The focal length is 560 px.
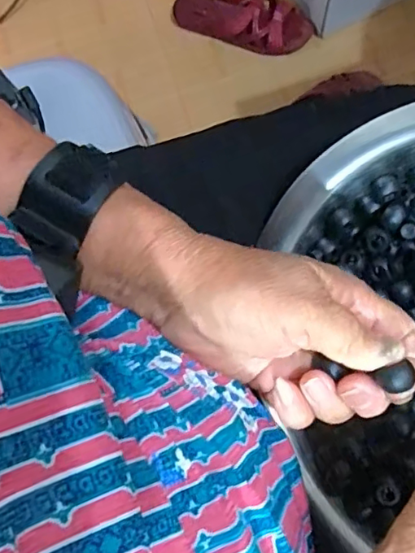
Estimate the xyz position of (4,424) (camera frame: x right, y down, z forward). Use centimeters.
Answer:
(-5.7, 4.1, 16.9)

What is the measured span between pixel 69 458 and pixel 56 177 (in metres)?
0.13

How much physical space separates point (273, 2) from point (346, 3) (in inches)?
4.96

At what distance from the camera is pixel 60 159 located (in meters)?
0.26

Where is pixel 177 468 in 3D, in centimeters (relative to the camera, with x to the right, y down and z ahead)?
(-1.1, 7.1, 22.1)

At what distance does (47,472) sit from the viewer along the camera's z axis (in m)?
0.17

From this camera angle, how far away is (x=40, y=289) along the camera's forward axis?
0.639 ft

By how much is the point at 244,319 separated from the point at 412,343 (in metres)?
0.09

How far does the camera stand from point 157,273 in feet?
0.85

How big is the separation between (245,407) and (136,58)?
0.78 meters

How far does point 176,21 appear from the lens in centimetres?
90.7

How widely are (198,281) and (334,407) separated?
3.63 inches

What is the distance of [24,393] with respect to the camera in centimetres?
17.8

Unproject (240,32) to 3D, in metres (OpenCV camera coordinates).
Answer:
(0.056, -0.412, 0.895)

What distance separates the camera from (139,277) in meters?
0.26

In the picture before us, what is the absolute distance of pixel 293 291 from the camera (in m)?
0.24

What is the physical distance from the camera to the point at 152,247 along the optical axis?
25.8 cm
